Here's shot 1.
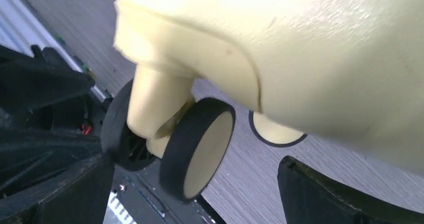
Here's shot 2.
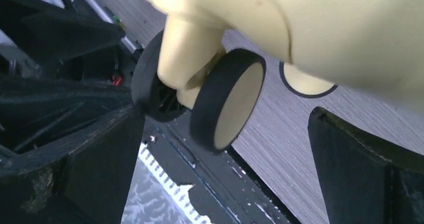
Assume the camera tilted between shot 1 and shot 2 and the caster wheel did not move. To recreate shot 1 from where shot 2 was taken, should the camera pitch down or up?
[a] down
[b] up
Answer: b
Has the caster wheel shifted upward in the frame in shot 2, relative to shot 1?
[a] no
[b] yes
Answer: b
